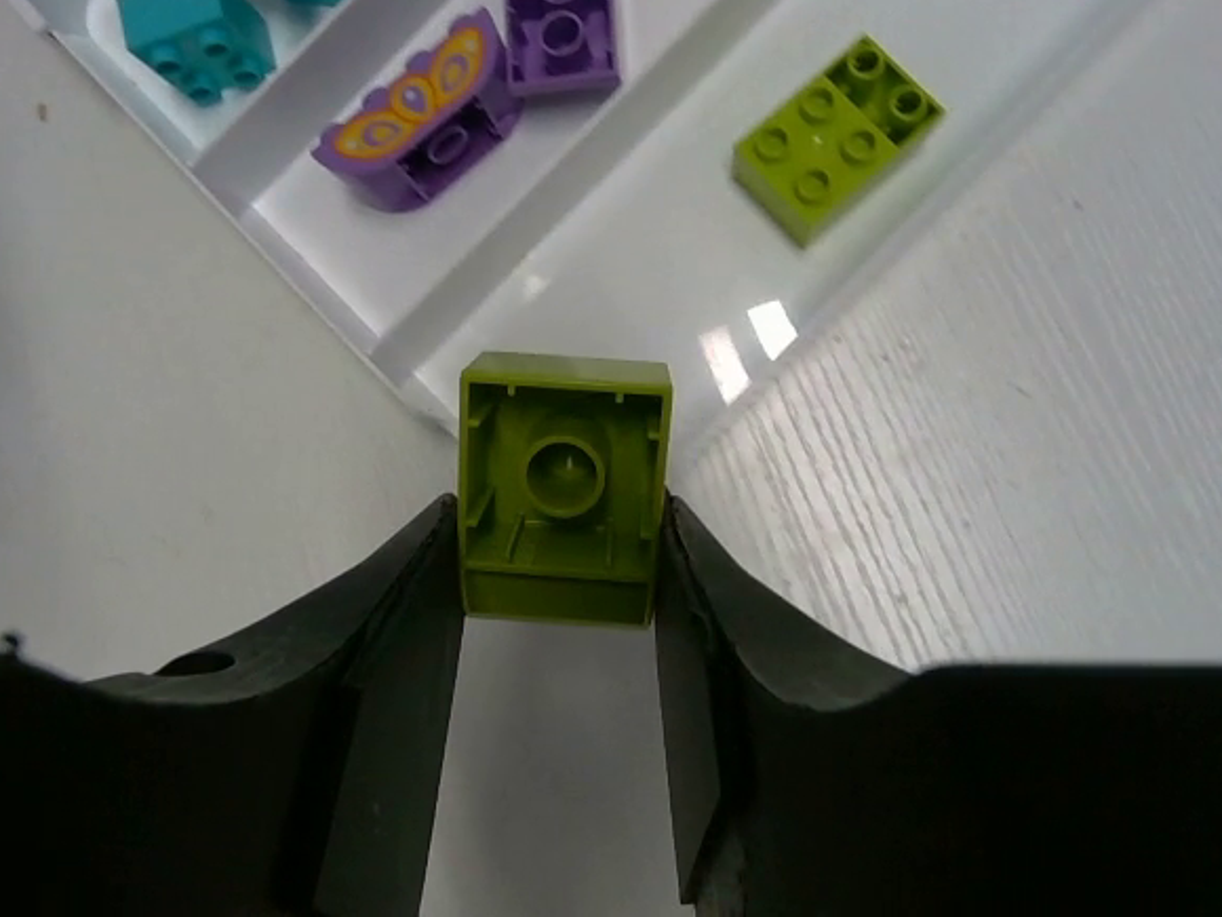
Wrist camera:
If the studs-up yellow-green brick near [841, 131] started tipping sideways toward the purple brick near [420, 131], which side of the studs-up yellow-green brick near [841, 131], left or right as the camera sees it, would need a brace? Left.
If a marble started at the studs-up yellow-green brick near [841, 131] and rolled straight toward the left edge of the photo, would it cross the photo's centre line? Yes.
